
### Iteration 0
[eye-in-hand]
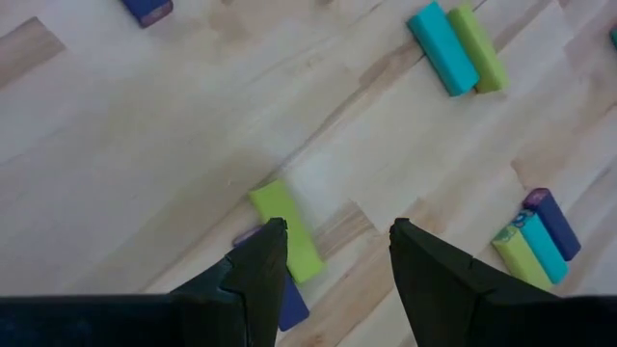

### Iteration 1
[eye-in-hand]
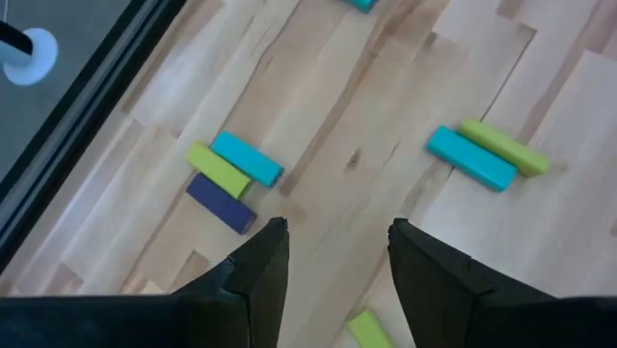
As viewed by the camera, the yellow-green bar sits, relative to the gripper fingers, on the right.
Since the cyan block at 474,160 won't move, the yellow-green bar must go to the right in the image to meet it.
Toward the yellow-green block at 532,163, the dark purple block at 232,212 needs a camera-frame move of 262 millimetres to the right, 45 millimetres up and 49 millimetres back.
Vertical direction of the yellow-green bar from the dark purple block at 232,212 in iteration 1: down
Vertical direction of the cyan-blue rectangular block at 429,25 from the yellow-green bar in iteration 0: up
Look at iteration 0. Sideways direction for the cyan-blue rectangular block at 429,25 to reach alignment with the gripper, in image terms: left.
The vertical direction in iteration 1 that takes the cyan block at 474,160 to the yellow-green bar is down.
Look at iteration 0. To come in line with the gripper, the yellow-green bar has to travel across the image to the left.
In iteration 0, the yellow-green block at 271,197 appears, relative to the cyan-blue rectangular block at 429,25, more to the left.
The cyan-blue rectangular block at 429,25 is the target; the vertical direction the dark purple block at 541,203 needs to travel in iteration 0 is up.
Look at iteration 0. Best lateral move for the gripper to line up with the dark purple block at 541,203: right.
